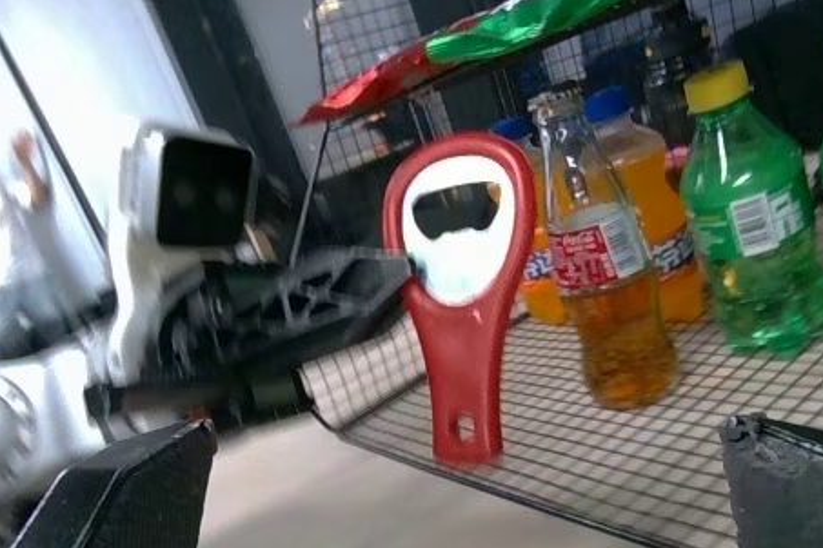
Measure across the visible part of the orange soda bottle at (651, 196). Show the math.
Real span ≈ 15.6 cm
Endpoints: (610, 87), (697, 318)
Span in the image = sqrt((697 - 610)^2 + (318 - 87)^2) = 247 px
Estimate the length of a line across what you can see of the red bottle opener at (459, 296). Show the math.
Real span ≈ 9.5 cm
Endpoints: (459, 135), (459, 463)
Span in the image = 463 - 135 = 328 px
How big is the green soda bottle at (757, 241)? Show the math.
Real span ≈ 15.5 cm
Endpoints: (715, 68), (785, 355)
Span in the image = sqrt((785 - 715)^2 + (355 - 68)^2) = 295 px
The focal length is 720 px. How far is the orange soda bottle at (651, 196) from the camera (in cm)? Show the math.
Distance = focal length * real span / span in the image = 720 * 15.6 / 247 = 45.5 cm
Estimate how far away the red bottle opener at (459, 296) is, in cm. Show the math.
Distance = focal length * real span / span in the image = 720 * 9.5 / 328 = 20.9 cm
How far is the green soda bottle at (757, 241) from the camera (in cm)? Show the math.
Distance = focal length * real span / span in the image = 720 * 15.5 / 295 = 37.8 cm
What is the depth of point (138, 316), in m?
0.258
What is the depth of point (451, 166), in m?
0.211
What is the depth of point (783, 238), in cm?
35.3
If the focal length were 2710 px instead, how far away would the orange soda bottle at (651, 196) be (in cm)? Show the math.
Distance = focal length * real span / span in the image = 2710 * 15.6 / 247 = 171.2 cm
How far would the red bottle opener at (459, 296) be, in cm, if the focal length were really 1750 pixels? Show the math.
Distance = focal length * real span / span in the image = 1750 * 9.5 / 328 = 50.7 cm
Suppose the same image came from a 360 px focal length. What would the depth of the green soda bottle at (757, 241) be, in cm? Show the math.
Distance = focal length * real span / span in the image = 360 * 15.5 / 295 = 18.9 cm
